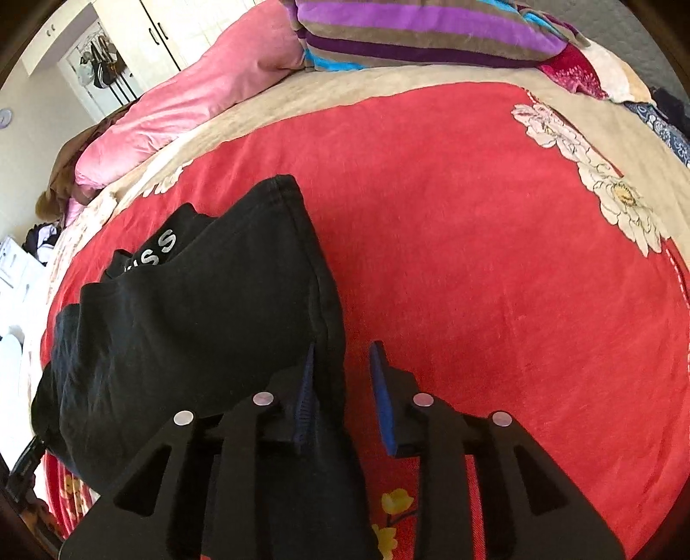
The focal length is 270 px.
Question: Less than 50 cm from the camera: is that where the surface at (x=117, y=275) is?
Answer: yes

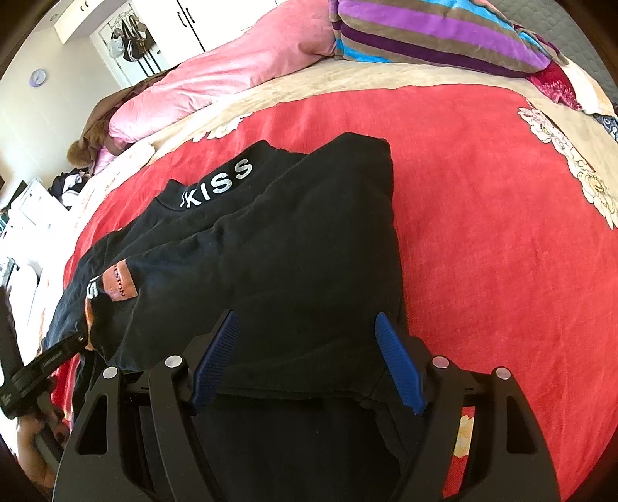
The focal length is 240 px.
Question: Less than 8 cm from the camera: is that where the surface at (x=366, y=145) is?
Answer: no

